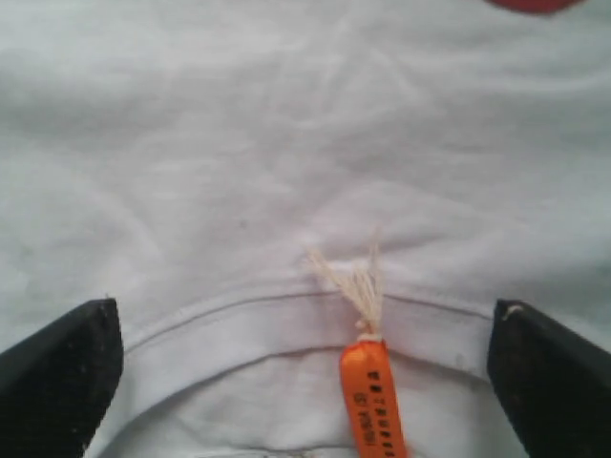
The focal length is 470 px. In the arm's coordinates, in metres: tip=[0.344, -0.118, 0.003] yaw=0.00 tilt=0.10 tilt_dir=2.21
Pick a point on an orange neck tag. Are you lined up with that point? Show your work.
Orange neck tag: at (370, 401)
Spot straight below the gripper: (313, 296)
Offset right in the image ≈ 0.015 m
Offset up in the image ≈ -0.018 m
Image right, in the arm's axes = (cos(yaw), sin(yaw)) = (cos(0.00), sin(0.00)) = (1.000, 0.000)
Image up, in the arm's axes = (-sin(yaw), cos(yaw)) = (0.000, 1.000)
Move = offset right × image right + offset up × image up = 0.015 × (1.000, 0.000) + (-0.018) × (0.000, 1.000) = (0.015, -0.018) m
New position = tip + move = (0.344, -0.118) + (0.015, -0.018) = (0.359, -0.136) m
Length of the move = √(0.015² + (-0.018)²) = 0.023 m
Lined up (within 0.02 m)? 0.023 ≥ 0.02, so no
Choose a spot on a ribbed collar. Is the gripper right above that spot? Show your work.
Ribbed collar: at (238, 330)
Spot straight below the gripper: (313, 296)
Offset right in the image ≈ -0.023 m
Offset up in the image ≈ -0.012 m
Image right, in the arm's axes = (cos(yaw), sin(yaw)) = (cos(0.00), sin(0.00)) = (1.000, 0.000)
Image up, in the arm's axes = (-sin(yaw), cos(yaw)) = (0.000, 1.000)
Move = offset right × image right + offset up × image up = -0.023 × (1.000, 0.000) + (-0.012) × (0.000, 1.000) = (-0.023, -0.012) m
New position = tip + move = (0.344, -0.118) + (-0.023, -0.012) = (0.321, -0.130) m
Length of the move = √((-0.023)² + (-0.012)²) = 0.026 m
Lined up (within 0.02 m)? 0.026 ≥ 0.02, so no
